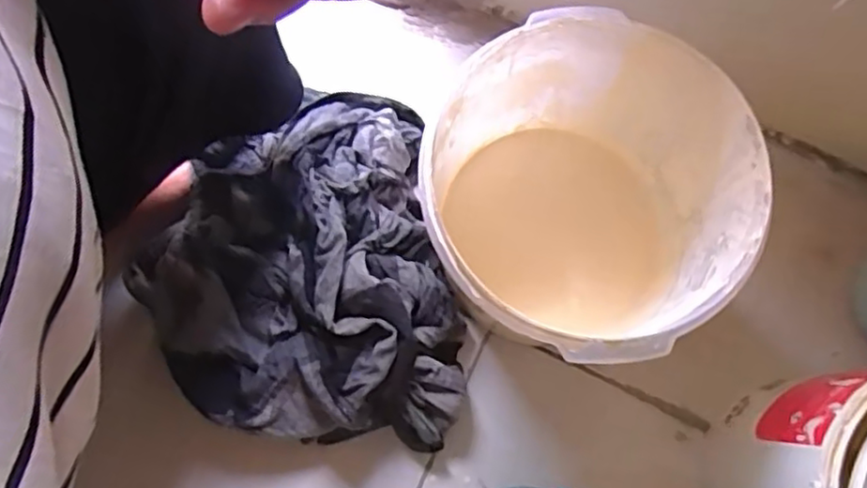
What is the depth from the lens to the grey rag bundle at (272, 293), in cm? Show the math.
Edge pixels: (307, 90), (307, 442)
True size across the view ≈ 28.1 cm
Size in the image = 442 - 90 = 352 px
Focal length ≈ 660 px
Distance = focal length × true size / size in the image = 660 × 28.1 / 352 = 52.7 cm
